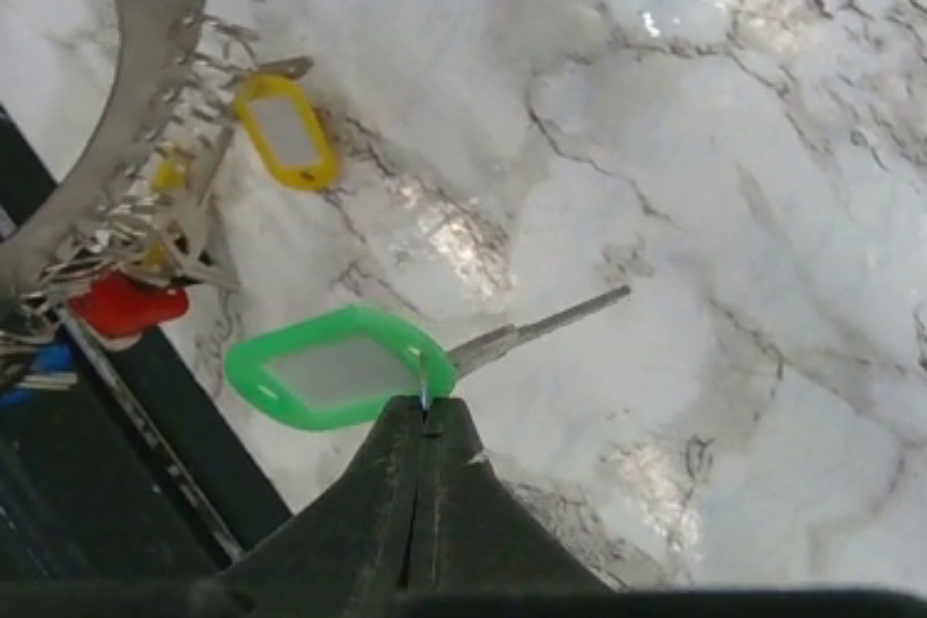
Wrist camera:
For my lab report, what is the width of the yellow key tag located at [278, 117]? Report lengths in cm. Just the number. 2.2
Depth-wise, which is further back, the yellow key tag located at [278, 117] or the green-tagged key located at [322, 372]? yellow key tag
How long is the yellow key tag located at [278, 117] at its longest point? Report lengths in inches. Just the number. 1.6
